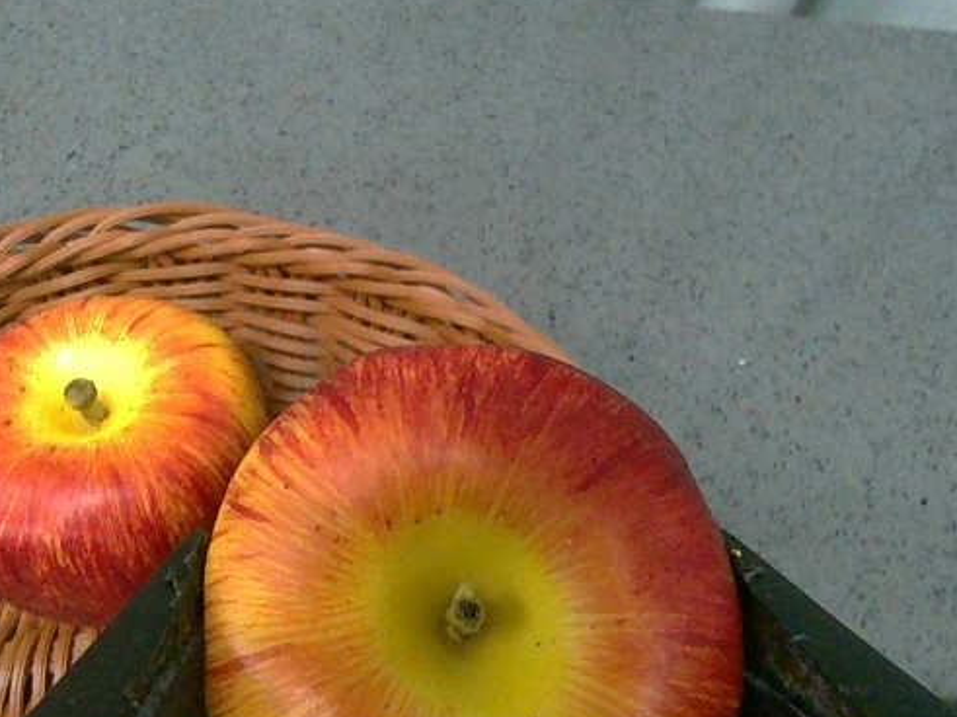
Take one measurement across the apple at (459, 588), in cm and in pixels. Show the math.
True size ≈ 5.4 cm
Endpoints: (207, 588), (733, 588)
Size in pixels = 733 − 207 = 526 px
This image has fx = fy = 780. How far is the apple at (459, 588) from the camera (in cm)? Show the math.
Depth = focal length × true size / size in pixels = 780 × 5.4 / 526 = 8.0 cm
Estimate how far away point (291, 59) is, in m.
0.343
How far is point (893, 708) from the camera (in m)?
0.066
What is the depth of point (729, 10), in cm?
37.9
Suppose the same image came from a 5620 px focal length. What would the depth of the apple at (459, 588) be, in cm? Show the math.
Depth = focal length × true size / size in pixels = 5620 × 5.4 / 526 = 57.7 cm
